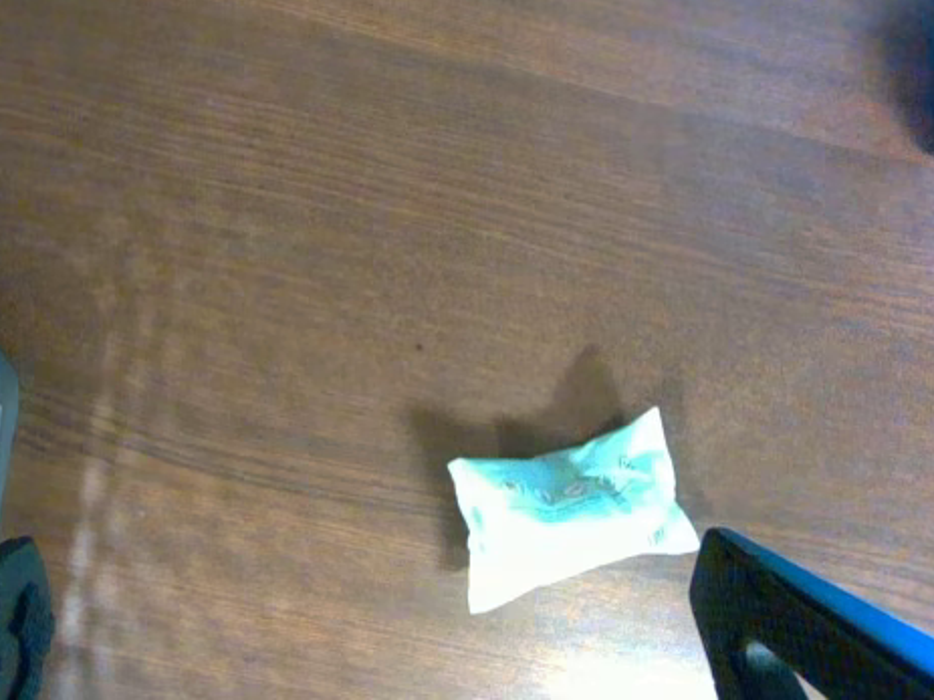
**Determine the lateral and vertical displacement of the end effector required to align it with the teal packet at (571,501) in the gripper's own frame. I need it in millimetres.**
right: 103; down: 156

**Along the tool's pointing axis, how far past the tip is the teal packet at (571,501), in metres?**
0.20

